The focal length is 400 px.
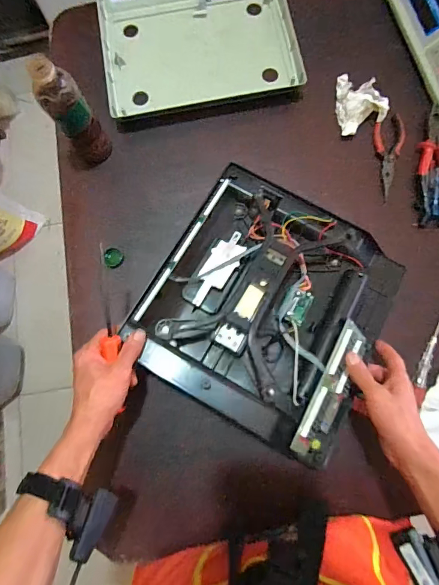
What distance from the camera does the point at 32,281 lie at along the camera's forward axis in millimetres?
1421

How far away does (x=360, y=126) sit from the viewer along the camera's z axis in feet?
2.162

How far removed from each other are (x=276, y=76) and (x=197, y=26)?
19.1cm

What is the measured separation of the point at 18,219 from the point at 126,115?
84.5 centimetres

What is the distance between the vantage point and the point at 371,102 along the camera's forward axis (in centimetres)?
64.1

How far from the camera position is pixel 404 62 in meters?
0.679

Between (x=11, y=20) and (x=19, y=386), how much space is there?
143.6cm

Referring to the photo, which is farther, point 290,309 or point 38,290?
point 38,290

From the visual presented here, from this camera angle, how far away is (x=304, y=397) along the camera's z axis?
0.534 meters

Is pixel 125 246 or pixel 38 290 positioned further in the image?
pixel 38 290

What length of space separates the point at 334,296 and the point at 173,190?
31.7 cm

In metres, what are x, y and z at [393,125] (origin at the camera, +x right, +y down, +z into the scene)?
(0.298, -0.287, 0.660)

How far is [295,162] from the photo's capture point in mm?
671

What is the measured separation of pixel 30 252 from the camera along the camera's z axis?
1.413 m

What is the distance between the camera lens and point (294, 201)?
2.000 feet

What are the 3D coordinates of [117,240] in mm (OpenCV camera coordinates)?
(-172, -89, 657)

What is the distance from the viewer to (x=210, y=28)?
2.355 ft

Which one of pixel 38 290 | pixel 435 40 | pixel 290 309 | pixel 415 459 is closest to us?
pixel 415 459

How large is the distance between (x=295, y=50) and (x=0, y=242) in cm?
110.2

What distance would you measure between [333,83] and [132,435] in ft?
2.218

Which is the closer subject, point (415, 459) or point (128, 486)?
point (415, 459)

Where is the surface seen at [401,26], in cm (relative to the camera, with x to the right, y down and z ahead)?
(33.0, -48.3, 68.1)

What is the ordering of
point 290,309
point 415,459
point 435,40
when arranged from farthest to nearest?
point 435,40 → point 290,309 → point 415,459
